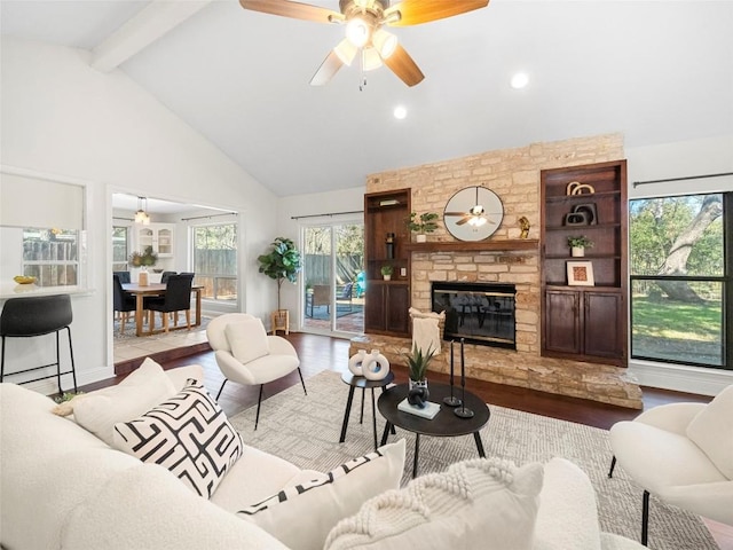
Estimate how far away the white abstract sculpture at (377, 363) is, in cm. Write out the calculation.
Edge pixels: (375, 349), (375, 380)
True span: about 24.0 cm
Span in the image = 380 - 349 = 31 px
Focal length: about 310 px
Distance = focal length * true span / span in the image = 310 * 24.0 / 31 = 240.0 cm
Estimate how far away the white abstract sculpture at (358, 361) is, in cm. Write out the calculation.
Edge pixels: (359, 350), (355, 375)
True span: about 20.2 cm
Span in the image = sqrt((359 - 355)^2 + (375 - 350)^2) = 25 px
Distance = focal length * true span / span in the image = 310 * 20.2 / 25 = 250.5 cm
